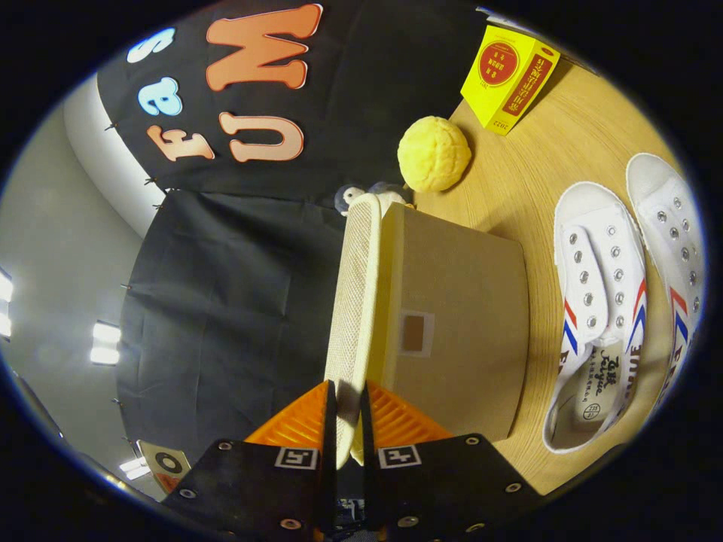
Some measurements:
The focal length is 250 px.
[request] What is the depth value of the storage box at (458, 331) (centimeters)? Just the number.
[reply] 17.6
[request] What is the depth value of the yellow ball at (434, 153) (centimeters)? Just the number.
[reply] 35.2
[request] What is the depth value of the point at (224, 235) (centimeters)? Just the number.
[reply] 118.8
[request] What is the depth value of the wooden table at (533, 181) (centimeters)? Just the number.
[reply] 21.6
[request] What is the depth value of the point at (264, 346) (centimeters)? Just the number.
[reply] 102.8
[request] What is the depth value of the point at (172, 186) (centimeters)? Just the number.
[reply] 116.5
